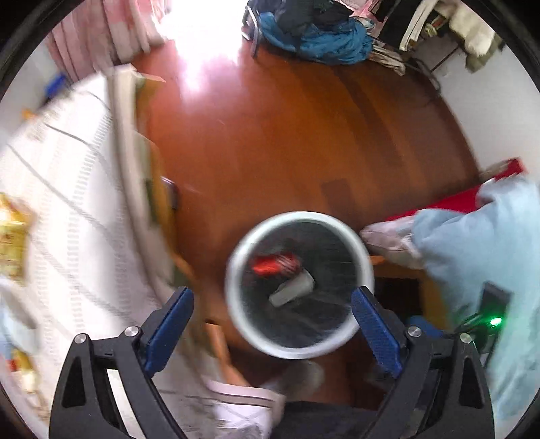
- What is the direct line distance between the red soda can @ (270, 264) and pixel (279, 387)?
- About 14.3 inches
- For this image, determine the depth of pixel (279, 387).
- About 17.9 inches
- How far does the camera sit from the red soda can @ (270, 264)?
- About 19.5 inches
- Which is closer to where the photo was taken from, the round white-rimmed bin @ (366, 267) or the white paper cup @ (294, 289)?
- The round white-rimmed bin
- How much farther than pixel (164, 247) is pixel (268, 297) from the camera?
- About 7.6 inches
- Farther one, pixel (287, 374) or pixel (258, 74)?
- Pixel (258, 74)
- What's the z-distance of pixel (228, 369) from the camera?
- About 13.8 inches
